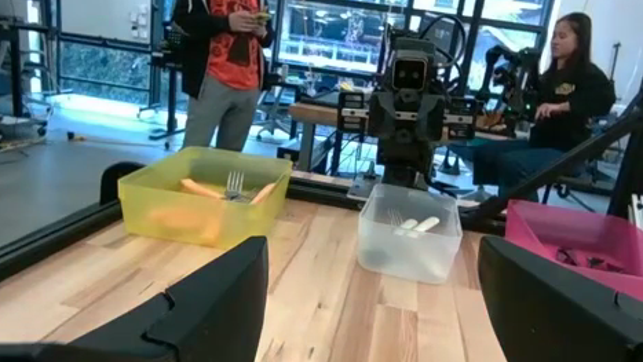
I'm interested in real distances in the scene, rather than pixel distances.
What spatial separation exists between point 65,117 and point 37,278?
4.841m

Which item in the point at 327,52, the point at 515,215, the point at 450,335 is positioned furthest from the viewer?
the point at 327,52

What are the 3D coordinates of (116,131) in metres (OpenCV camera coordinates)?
(-1.991, -0.482, 4.374)

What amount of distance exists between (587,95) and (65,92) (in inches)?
190.39

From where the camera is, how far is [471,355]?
0.415 meters

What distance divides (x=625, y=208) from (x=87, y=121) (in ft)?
16.104

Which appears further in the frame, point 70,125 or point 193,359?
point 70,125

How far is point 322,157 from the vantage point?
9.486ft

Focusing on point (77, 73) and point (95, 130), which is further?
point (77, 73)

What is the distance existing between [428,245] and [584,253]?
32.7cm

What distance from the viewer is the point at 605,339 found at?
63mm

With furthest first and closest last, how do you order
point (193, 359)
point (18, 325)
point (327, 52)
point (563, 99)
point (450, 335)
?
point (327, 52), point (563, 99), point (450, 335), point (18, 325), point (193, 359)

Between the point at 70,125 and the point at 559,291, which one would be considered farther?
the point at 70,125

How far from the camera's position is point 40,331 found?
37.6 centimetres

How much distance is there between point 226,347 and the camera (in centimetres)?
7.8

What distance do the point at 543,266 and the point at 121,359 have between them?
75 mm

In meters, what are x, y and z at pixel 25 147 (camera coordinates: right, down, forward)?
(-2.392, -0.268, 3.644)

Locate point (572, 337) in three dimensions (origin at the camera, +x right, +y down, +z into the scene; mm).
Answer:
(41, 25, 71)

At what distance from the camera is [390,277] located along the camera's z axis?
0.546 meters

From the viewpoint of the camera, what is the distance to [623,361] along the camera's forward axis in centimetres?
6.0

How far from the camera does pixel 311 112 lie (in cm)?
208.0

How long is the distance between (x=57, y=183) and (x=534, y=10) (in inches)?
167.60

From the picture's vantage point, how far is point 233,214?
1.807ft
